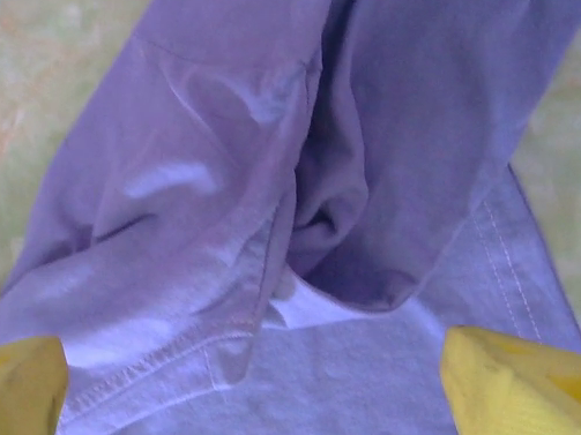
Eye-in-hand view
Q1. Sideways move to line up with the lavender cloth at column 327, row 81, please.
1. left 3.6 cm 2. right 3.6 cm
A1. 2.

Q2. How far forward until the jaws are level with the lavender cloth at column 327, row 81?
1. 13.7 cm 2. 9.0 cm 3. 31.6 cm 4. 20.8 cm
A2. 1.

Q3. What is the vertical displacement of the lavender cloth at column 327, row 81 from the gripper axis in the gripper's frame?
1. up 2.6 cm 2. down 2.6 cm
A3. 1.

